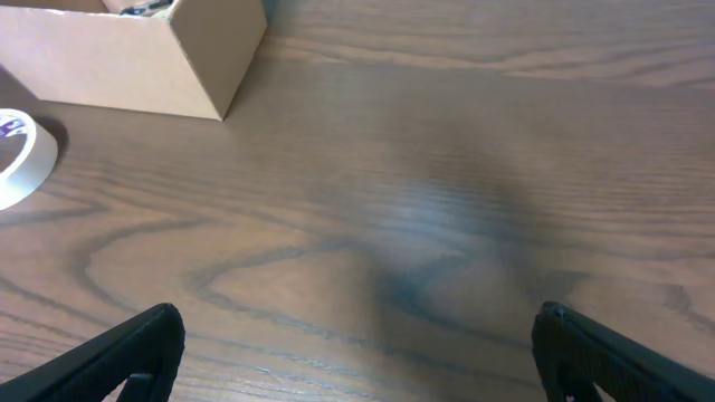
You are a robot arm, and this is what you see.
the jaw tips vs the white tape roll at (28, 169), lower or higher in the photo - Lower.
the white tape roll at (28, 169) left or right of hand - Left.
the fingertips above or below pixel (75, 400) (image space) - Above.
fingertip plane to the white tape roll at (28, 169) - 20 cm.
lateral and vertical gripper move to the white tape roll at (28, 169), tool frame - 26 cm left and 3 cm down.
